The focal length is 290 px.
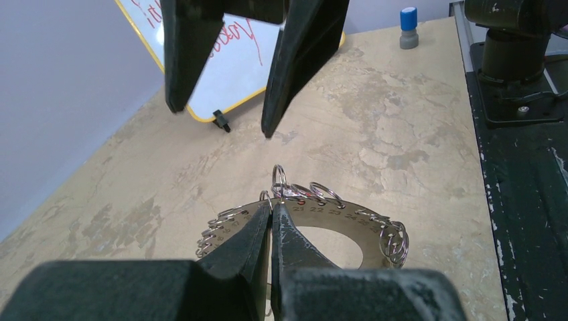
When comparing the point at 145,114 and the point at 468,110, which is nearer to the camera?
the point at 468,110

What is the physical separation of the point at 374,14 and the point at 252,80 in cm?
33.1

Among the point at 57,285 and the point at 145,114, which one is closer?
the point at 57,285

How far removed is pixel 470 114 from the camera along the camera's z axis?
0.36 meters

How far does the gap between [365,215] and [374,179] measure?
0.585ft

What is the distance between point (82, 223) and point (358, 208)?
466mm

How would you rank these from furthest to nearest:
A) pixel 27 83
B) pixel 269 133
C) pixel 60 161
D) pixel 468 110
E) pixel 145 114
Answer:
pixel 145 114 → pixel 60 161 → pixel 27 83 → pixel 468 110 → pixel 269 133

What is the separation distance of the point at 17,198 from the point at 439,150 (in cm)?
71.3

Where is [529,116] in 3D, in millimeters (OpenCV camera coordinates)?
(271, -52, 319)

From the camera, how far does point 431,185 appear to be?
30.8 cm

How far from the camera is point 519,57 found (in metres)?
0.33

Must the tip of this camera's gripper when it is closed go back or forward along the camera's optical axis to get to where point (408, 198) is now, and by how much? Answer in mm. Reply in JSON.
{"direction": "forward", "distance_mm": 156}

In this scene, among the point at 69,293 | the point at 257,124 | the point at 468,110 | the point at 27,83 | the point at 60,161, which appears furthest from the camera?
the point at 60,161

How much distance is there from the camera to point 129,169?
518mm

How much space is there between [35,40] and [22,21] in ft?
0.11

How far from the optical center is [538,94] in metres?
0.32

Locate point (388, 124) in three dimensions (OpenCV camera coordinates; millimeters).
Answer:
(139, -54, 396)

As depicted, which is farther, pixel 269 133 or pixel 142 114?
pixel 142 114

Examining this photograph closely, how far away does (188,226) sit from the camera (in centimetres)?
37.4

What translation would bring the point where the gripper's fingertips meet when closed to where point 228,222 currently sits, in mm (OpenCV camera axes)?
(-28, 11, 25)

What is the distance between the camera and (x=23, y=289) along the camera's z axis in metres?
0.03

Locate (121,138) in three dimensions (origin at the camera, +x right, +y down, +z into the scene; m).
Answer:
(-0.362, -0.053, 0.620)

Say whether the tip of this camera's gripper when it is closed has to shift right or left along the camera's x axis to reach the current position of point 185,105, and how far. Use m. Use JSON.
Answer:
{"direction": "left", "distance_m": 0.047}

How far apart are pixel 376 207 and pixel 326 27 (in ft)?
0.70

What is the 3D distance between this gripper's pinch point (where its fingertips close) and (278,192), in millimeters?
17

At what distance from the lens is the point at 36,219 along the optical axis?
1.628 feet

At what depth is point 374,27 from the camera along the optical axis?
2.139 feet
